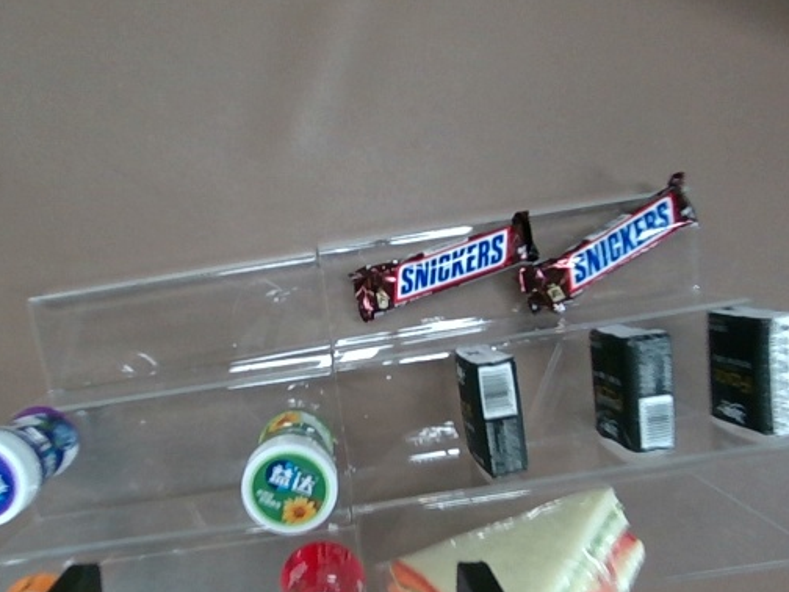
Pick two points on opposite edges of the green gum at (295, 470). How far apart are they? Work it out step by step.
Physical span ≈ 5.0 cm
Opposite edges: (248, 470), (335, 470)
Apparent span = 335 - 248 = 87 px
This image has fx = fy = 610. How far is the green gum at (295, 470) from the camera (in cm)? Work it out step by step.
Distance from the camera = focal length * physical span / apparent span = 610 * 5.0 / 87 = 35.1 cm
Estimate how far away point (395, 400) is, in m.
0.506
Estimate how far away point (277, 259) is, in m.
0.492
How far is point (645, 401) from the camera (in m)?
0.364
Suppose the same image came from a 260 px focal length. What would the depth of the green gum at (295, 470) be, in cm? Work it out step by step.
Distance from the camera = focal length * physical span / apparent span = 260 * 5.0 / 87 = 14.9 cm
